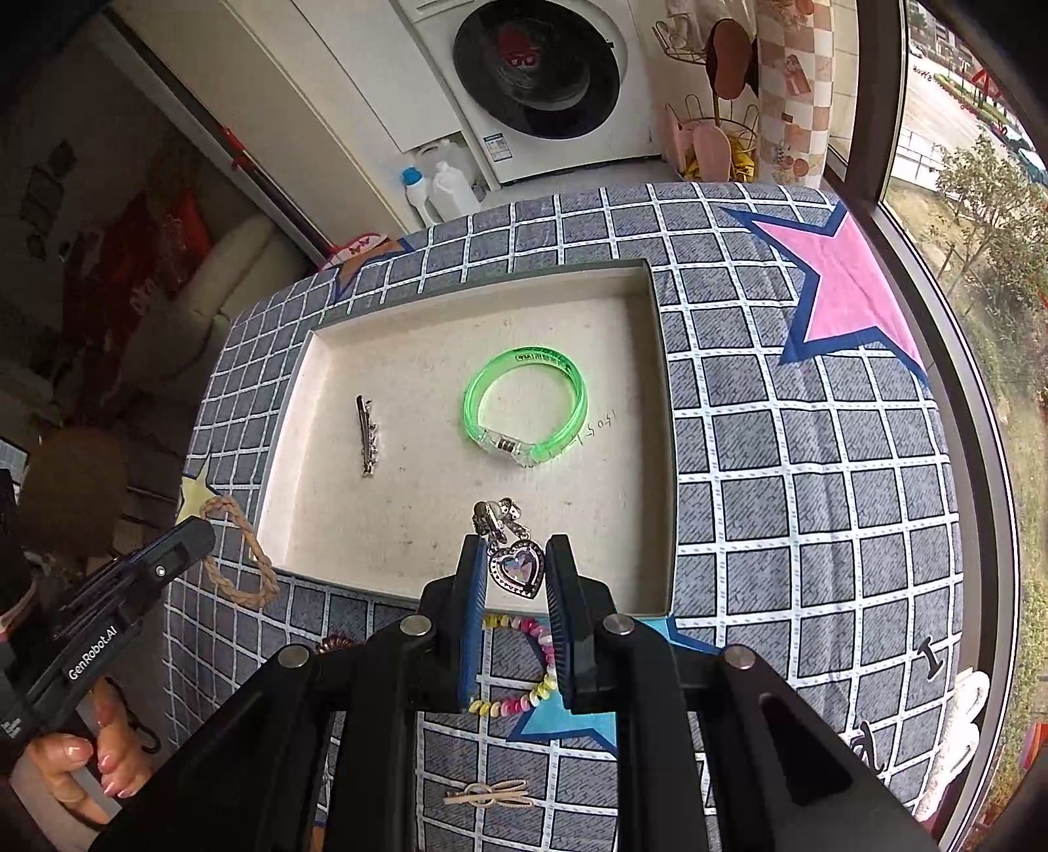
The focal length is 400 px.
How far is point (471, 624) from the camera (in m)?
0.076
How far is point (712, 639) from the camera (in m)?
0.171
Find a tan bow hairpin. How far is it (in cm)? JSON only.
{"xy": [507, 793], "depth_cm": 16.9}
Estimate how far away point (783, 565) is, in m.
0.169
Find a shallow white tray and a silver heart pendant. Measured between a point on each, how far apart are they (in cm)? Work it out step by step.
Shallow white tray: at (387, 533), depth ~ 25.3 cm
Silver heart pendant: at (518, 566), depth ~ 12.2 cm
Gap in the image plane ~ 8.7 cm
Depth gap = 25.3 - 12.2 = 13.1 cm
Total distance = sqrt(gap in the image plane**2 + depth gap**2) = sqrt(8.7**2 + 13.1**2) = 15.7 cm
